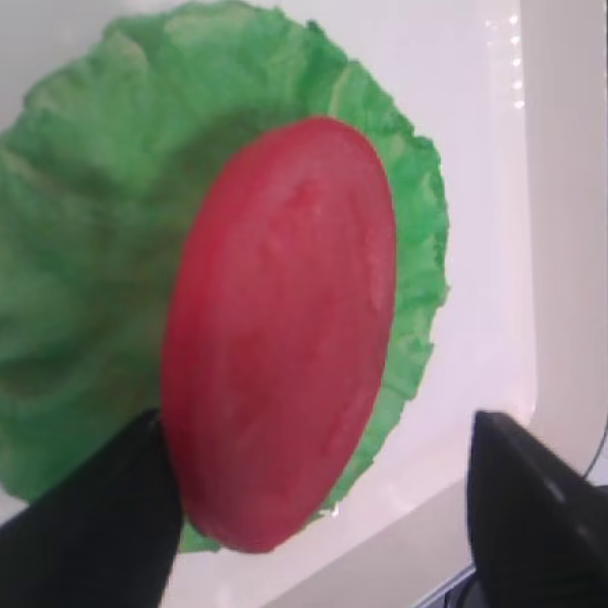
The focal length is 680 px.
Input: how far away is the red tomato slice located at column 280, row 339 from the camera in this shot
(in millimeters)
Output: ~115 mm.
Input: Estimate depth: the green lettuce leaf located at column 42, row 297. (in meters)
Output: ~0.127 m.
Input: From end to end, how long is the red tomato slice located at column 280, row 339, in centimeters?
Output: ~7.7 cm.
